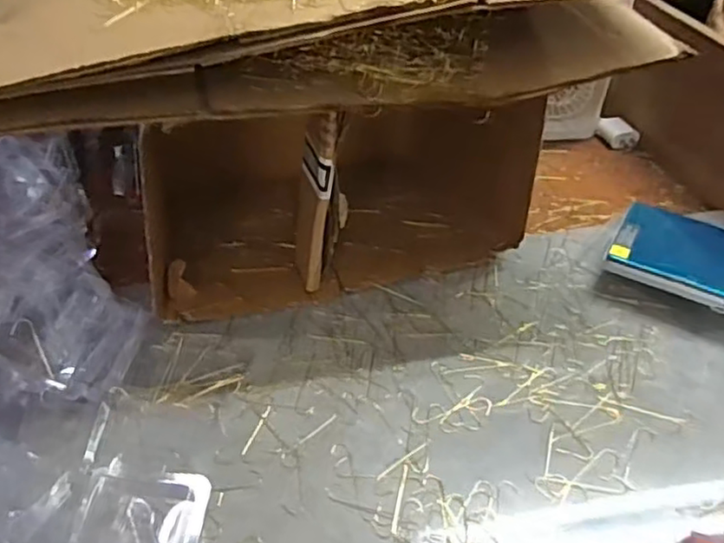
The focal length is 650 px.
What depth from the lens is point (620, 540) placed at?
17.72 inches

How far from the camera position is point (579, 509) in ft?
1.528

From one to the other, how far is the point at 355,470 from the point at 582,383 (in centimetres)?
20.5

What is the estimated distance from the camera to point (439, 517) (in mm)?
450

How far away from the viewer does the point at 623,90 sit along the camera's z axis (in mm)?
903

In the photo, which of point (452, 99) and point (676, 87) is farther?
point (676, 87)

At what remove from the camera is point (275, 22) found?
1.395 feet

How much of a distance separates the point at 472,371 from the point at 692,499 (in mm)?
174

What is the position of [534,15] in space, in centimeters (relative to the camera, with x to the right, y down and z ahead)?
(14.2, -21.4, 55.5)

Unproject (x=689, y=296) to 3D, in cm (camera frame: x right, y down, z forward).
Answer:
(28.4, 2.1, 60.0)

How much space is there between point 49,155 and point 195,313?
0.215 m

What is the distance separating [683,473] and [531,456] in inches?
4.12

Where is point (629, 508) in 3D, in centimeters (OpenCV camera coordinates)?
(18.1, 16.3, 46.8)

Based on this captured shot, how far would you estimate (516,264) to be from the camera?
66.4 cm

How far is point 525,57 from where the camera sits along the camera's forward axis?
0.522 metres

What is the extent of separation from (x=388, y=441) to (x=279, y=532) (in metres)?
0.107

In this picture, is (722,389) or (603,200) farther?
(603,200)

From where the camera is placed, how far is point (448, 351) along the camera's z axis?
0.575 m

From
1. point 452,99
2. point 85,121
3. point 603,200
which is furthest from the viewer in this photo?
point 603,200

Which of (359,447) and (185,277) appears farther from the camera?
(185,277)

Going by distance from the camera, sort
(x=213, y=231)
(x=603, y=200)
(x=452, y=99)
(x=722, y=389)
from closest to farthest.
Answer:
(x=452, y=99), (x=722, y=389), (x=213, y=231), (x=603, y=200)

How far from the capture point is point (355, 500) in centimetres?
45.8

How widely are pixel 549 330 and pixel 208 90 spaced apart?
0.360m
